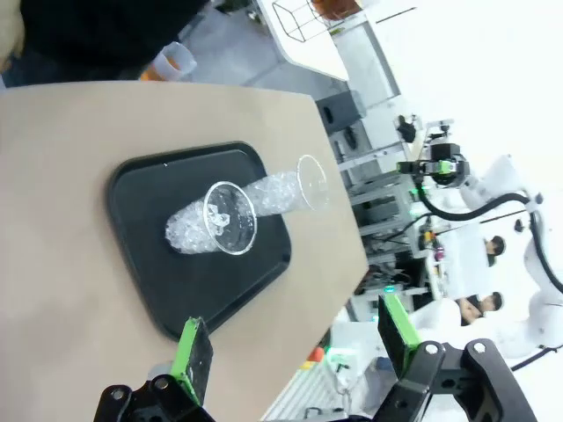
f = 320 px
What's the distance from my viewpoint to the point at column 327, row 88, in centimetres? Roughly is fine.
354 centimetres
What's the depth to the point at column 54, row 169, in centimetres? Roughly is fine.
30 centimetres
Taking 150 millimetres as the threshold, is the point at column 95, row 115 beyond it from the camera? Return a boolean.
true
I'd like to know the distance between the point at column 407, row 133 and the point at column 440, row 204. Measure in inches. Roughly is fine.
26 inches
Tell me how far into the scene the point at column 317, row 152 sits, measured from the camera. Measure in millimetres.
874 millimetres
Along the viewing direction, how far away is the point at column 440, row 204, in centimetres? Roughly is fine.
233 centimetres
